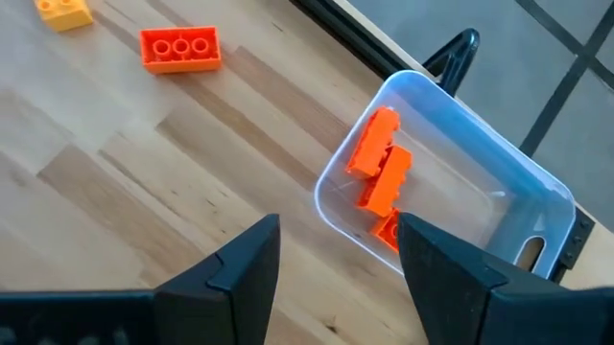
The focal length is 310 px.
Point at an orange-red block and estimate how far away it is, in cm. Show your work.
Pixel: (179, 49)
Edge pixels: (141, 52), (219, 47)
Apparent span = sqrt((219 - 141)**2 + (52 - 47)**2) = 78 px
Actual span ~ 6.5 cm
Distance from the camera = focal length * actual span / apparent span = 310 * 6.5 / 78 = 25.8 cm
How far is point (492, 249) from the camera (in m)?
0.32
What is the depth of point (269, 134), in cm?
29.7
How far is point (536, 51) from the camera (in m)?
1.36
